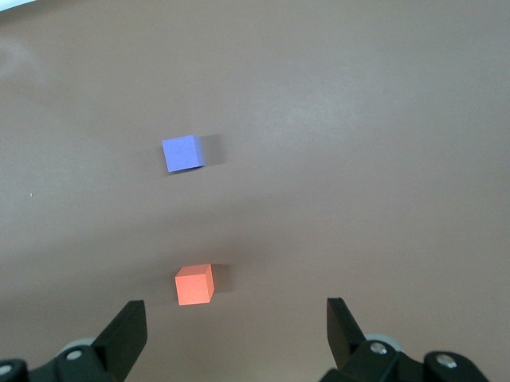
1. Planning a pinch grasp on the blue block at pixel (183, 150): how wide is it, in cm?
It measures about 6.9 cm.
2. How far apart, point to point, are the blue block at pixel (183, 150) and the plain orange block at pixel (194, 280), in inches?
It's about 10.0 in.
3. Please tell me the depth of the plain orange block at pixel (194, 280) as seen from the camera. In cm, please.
Somewhere near 60.9 cm.
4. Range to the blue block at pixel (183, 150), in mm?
Maybe 577 mm.
